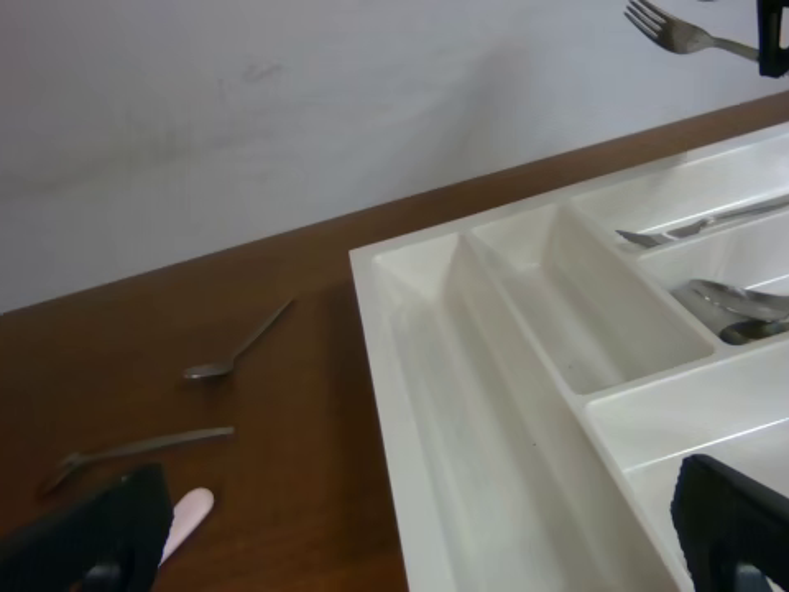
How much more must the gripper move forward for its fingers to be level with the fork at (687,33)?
roughly 34.8 centimeters

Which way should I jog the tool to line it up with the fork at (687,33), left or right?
right

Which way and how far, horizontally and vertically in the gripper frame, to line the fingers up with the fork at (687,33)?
right: 18.5 centimeters and up: 7.5 centimeters

